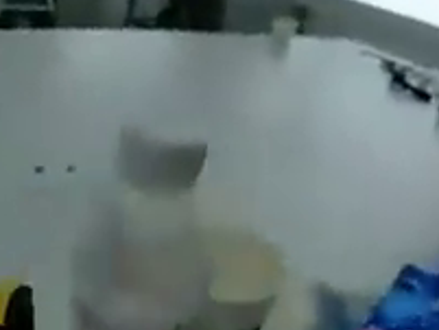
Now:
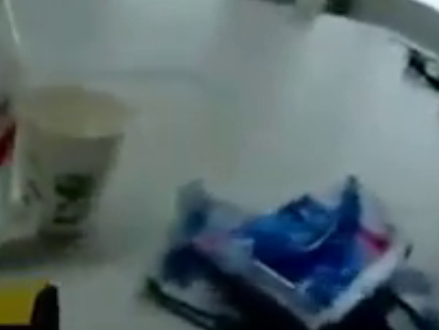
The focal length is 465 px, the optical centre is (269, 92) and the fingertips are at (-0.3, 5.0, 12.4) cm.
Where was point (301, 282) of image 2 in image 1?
out of view
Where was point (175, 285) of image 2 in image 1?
out of view
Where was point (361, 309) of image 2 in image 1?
out of view
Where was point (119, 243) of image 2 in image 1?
out of view
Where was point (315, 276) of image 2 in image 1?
out of view
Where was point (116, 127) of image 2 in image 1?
[279, 279]
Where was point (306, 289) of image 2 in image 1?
out of view
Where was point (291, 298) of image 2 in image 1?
out of view
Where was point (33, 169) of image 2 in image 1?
out of view
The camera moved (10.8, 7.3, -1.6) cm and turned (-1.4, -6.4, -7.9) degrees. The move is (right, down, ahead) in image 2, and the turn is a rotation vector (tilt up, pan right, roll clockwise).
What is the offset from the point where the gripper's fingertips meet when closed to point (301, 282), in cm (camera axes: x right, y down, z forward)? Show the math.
Same point in image 1: out of view, so can't triangulate
Depth by eye ≈ 25.0 cm
Right of the camera ≈ 1.8 cm
Down from the camera ≈ 10.8 cm
Offset = (right, down, depth) - fingertips = (1.8, 10.8, 25.0) - (-0.3, 5.0, 12.4) = (2.1, 5.8, 12.6) cm
Between the fingers? no
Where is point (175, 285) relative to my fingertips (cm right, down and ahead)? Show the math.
Same point in image 1: out of view, so can't triangulate
Depth by eye ≈ 25.7 cm
Right of the camera ≈ -5.6 cm
Down from the camera ≈ 11.5 cm
Offset = (right, down, depth) - fingertips = (-5.6, 11.5, 25.7) - (-0.3, 5.0, 12.4) = (-5.3, 6.5, 13.3) cm
Between the fingers? no
